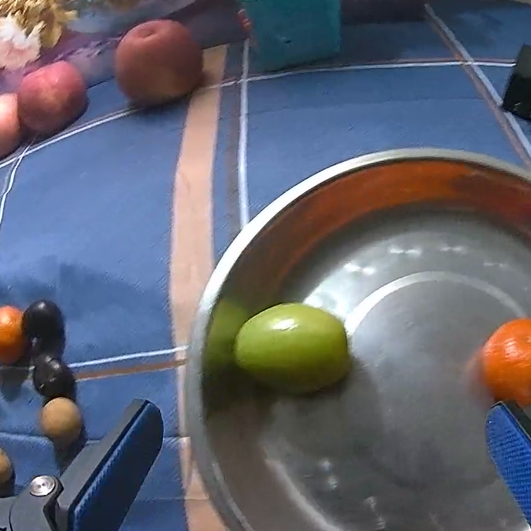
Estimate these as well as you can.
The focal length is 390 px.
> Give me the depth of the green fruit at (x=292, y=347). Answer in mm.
It's 161 millimetres away.
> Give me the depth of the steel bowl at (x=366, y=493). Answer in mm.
It's 163 millimetres away.
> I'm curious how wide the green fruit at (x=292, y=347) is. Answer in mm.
About 50 millimetres, judging by the image.
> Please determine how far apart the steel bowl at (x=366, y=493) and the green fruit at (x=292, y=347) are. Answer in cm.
7.8 centimetres or so.
